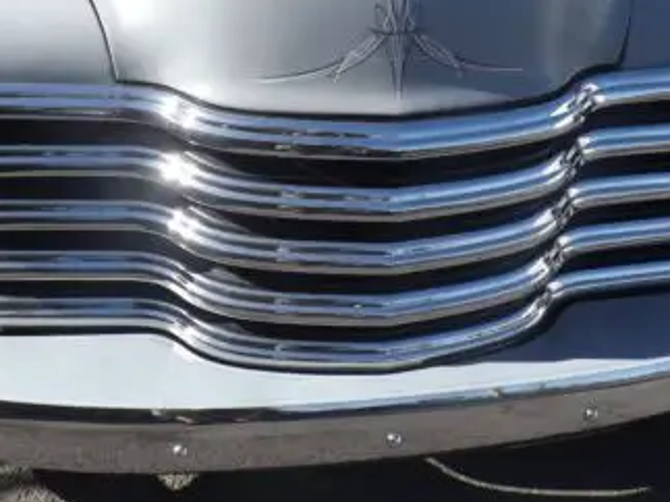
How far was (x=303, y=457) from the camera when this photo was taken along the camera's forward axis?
2.40 metres

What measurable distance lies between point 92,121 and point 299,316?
546 millimetres

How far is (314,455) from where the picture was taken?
94.5 inches

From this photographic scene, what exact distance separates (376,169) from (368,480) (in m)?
0.89

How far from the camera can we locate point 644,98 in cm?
255

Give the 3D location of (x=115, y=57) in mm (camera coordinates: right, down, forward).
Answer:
(-427, -376, 2410)

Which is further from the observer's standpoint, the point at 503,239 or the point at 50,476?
the point at 50,476

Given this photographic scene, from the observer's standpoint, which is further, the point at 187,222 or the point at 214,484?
the point at 214,484

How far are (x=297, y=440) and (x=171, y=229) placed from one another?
47cm

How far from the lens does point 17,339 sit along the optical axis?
252 cm

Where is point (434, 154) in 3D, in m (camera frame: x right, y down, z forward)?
(0.19, -0.18, 2.34)

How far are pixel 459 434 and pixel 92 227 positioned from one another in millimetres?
817

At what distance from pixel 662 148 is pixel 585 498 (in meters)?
0.85

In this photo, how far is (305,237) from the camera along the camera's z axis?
2419 mm

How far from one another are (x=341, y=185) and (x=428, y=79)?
0.27 meters

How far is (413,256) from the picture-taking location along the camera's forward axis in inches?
94.7

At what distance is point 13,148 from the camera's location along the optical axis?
2.38 metres

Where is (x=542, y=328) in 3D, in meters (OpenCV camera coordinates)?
(0.44, 0.16, 2.63)

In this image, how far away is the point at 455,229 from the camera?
2.48 metres

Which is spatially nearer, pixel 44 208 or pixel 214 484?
pixel 44 208

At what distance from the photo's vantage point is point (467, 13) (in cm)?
243
